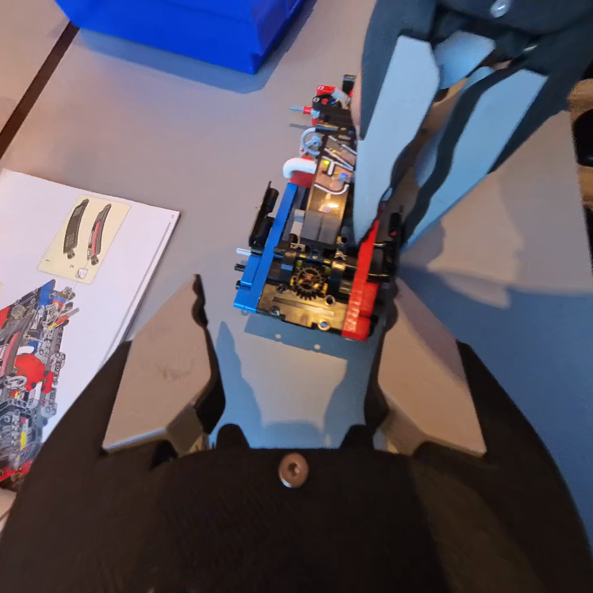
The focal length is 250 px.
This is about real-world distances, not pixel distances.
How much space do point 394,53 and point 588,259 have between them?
0.24 metres

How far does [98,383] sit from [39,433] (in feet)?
0.64

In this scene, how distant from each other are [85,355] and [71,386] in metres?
0.02

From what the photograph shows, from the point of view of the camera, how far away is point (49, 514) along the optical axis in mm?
47

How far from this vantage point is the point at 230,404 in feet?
0.63

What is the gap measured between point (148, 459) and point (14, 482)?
0.760ft

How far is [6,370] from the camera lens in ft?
0.66

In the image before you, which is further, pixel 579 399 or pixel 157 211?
pixel 157 211

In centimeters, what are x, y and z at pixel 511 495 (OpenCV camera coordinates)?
(4.3, 4.0, 5.0)

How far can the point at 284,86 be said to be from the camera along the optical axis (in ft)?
0.92

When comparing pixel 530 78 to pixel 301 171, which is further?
pixel 301 171

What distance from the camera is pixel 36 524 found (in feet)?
0.15

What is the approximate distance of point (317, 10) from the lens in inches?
12.25

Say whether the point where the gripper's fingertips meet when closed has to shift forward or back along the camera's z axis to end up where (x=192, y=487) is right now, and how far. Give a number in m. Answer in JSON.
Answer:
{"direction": "back", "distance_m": 0.105}

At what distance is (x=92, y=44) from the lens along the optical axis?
31.4cm

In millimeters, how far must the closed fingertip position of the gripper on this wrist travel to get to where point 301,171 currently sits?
77

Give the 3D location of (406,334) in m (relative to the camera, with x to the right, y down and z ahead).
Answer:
(0.039, 0.014, 0.089)

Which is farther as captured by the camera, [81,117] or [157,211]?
[81,117]

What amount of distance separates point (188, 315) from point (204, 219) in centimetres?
16.8

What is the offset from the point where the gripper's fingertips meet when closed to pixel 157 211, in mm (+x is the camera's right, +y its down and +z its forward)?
(-134, -67, 88)

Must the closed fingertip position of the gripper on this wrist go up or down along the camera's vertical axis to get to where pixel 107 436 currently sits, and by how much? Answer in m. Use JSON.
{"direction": "down", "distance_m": 0.048}

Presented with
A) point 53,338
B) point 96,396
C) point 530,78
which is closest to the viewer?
point 96,396

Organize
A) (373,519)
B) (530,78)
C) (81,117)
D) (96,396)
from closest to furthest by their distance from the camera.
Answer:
(373,519) → (96,396) → (530,78) → (81,117)

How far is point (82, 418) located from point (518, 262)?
29.0 cm

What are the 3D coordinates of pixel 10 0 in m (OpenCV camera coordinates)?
(-0.397, -0.412, 0.346)

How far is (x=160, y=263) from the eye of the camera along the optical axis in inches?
8.94

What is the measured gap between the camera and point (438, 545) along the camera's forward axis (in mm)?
41
